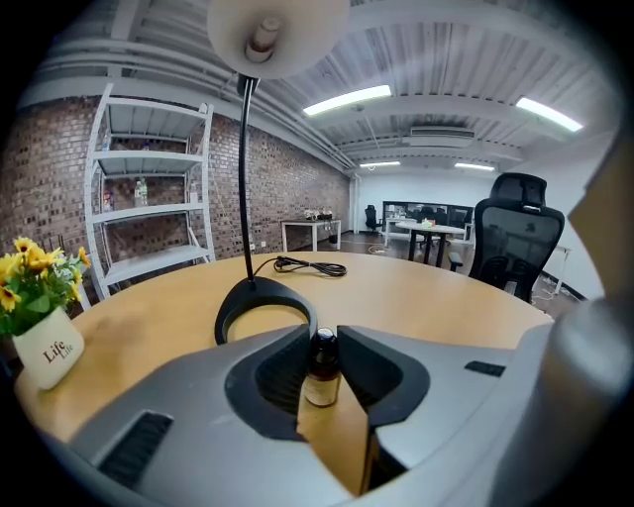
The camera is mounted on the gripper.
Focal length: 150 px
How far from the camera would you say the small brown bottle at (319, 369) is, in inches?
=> 3.8 in
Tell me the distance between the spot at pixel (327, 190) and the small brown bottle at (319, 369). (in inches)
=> 180.7 in
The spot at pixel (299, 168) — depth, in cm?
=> 311.9 cm
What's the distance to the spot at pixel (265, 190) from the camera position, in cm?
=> 244.3 cm
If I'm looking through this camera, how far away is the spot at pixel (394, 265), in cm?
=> 43.2 cm
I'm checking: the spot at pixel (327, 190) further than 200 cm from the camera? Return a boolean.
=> true
